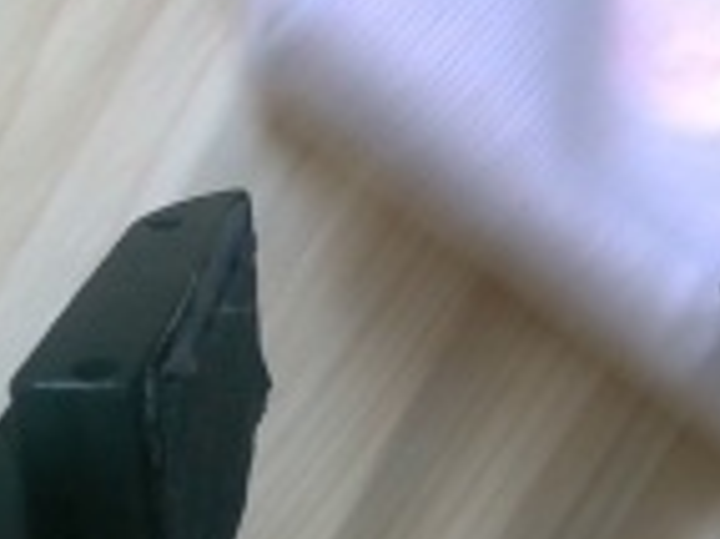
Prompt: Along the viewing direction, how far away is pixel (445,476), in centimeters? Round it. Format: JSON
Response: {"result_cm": 13}

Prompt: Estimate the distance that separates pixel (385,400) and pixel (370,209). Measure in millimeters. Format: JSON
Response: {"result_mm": 26}

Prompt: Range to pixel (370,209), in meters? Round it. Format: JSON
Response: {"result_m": 0.14}

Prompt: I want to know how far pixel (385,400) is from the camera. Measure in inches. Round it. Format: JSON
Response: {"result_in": 5}

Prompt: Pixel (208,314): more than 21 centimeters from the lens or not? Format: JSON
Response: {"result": false}

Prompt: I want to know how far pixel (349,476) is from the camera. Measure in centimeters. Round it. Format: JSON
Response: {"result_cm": 13}

